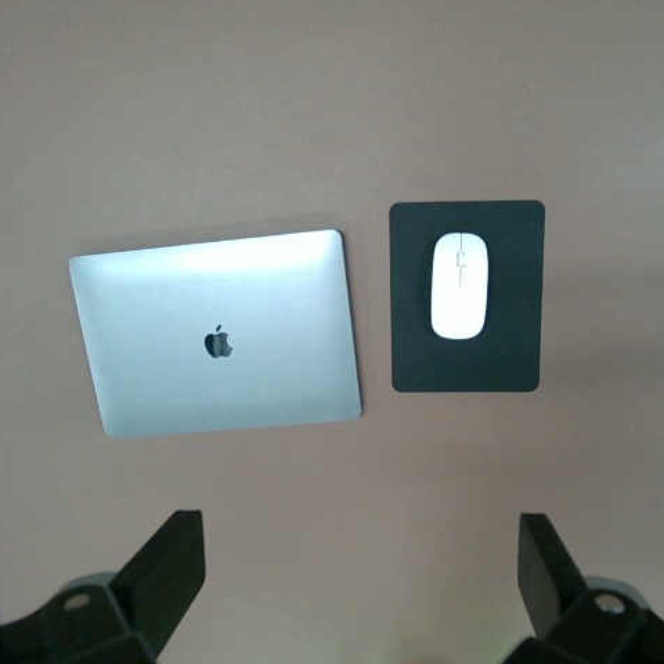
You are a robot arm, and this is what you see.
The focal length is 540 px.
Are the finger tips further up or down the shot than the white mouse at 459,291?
down
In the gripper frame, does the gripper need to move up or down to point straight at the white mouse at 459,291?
up
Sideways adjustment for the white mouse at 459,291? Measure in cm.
7.8 centimeters right
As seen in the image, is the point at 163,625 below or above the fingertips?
below
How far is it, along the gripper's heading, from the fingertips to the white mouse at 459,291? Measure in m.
0.403 meters
